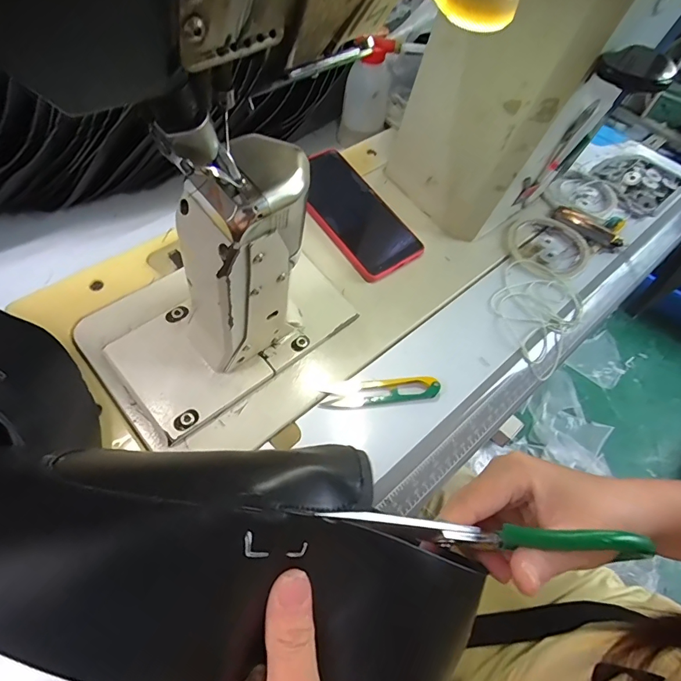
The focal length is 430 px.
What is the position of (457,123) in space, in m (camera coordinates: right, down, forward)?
(0.114, -0.211, 0.419)

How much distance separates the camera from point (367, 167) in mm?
514

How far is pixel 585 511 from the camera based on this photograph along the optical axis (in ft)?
0.764

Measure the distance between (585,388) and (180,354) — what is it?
1.276 meters

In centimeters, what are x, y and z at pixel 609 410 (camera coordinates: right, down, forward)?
(78.4, 20.4, 125.5)

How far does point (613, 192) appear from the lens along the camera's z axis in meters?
0.547

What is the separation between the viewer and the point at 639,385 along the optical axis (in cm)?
130.6

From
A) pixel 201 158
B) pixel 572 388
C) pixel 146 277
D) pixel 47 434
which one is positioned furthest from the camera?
pixel 572 388

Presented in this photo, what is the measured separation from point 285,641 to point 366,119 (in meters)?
0.535

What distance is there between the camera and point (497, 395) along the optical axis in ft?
1.297

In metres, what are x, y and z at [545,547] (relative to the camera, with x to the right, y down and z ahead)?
(0.100, 0.100, 0.209)

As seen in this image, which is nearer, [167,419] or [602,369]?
[167,419]

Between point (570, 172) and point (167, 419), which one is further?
point (570, 172)

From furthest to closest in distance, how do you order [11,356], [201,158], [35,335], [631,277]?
[631,277], [35,335], [11,356], [201,158]

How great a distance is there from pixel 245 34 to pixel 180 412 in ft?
0.857

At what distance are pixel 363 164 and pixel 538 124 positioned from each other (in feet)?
0.708

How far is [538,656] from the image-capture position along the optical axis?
0.335 m

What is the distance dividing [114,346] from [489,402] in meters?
0.326

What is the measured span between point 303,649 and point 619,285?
0.495m

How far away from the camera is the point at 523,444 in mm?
1155

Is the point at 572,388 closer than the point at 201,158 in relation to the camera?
No

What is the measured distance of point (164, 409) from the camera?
33.2 centimetres

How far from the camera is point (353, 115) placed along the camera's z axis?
53.2cm
